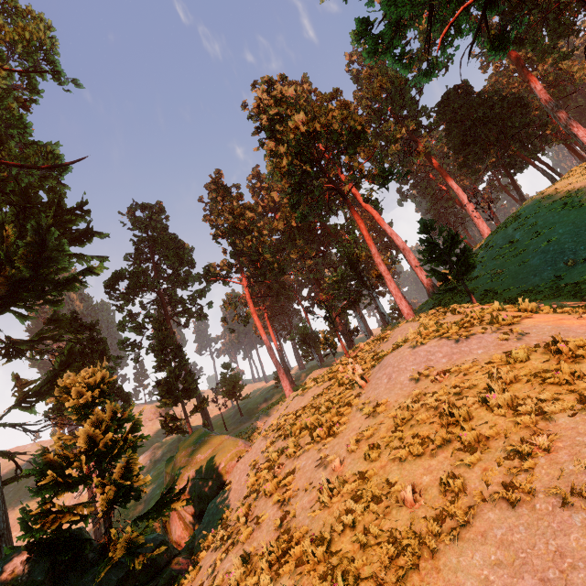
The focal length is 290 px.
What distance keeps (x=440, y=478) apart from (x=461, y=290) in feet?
67.1

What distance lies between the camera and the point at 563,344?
652cm

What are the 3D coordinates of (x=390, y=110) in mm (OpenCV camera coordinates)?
(15642, -29302, 47000)

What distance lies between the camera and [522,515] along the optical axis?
154 inches

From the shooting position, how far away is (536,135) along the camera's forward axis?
42.7m

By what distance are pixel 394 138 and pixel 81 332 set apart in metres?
46.9

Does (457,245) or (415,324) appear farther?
(457,245)

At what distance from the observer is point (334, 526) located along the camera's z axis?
5.49 meters

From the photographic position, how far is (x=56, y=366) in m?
29.6

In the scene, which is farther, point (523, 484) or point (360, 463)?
point (360, 463)

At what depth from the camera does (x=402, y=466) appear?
5.76 meters

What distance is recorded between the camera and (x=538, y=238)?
19844 mm

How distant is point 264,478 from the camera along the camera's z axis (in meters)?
9.59

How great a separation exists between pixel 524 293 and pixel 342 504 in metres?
16.8

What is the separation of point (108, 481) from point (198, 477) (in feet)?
26.7

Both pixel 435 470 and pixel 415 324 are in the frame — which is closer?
pixel 435 470

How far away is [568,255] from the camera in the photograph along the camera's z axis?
669 inches

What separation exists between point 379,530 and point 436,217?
67735mm

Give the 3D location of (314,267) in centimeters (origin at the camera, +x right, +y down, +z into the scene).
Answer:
(476, -558, 6488)

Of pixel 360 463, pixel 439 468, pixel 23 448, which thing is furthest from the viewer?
pixel 23 448

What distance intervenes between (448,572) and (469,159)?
5029 centimetres

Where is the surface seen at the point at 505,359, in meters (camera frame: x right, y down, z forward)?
(5.21, 1.62, 7.17)

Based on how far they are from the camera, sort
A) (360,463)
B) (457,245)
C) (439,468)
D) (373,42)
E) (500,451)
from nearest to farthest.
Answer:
(500,451) < (439,468) < (360,463) < (373,42) < (457,245)
